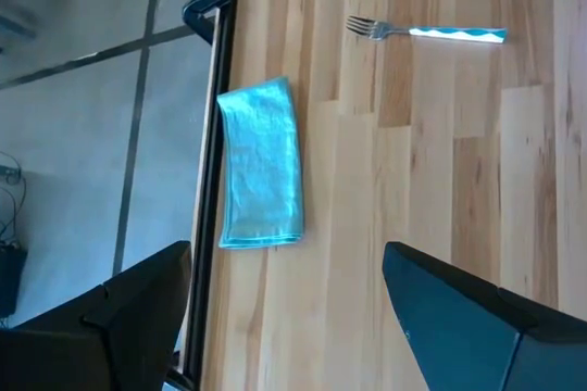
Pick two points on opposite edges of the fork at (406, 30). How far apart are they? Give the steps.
Real span ≈ 18.5 cm
Endpoints: (346, 26), (503, 39)
Apparent span = √((503 - 346)² + (39 - 26)²) = 158 px
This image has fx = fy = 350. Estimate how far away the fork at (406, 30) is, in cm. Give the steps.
Depth = focal length · real span / apparent span = 350 · 18.5 / 158 = 41.0 cm
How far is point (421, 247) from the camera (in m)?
0.388
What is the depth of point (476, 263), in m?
0.359
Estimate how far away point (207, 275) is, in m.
0.536
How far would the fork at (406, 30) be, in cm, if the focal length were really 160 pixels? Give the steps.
Depth = focal length · real span / apparent span = 160 · 18.5 / 158 = 18.7 cm
